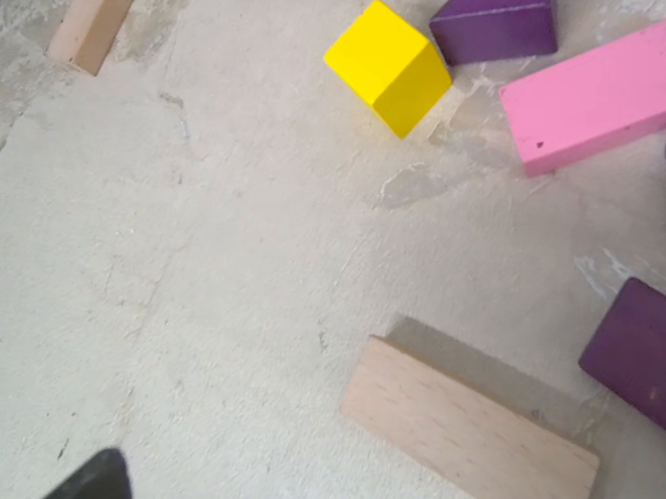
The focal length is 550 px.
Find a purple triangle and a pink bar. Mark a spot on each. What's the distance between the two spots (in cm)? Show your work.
Purple triangle: pixel (496, 20), depth ≈ 19.2 cm
Pink bar: pixel (617, 94), depth ≈ 17.9 cm
Offset in the image plane ≈ 4.5 cm
Depth offset = 19.2 - 17.9 = 1.3 cm
Straight-line distance = √(offset in the image plane² + depth offset²) = √(4.5² + 1.3²) = 4.7 cm
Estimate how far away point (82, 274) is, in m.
0.251
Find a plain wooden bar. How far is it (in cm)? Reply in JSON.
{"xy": [490, 450], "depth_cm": 15.9}
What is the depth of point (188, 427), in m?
0.209
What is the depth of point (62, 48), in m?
0.287
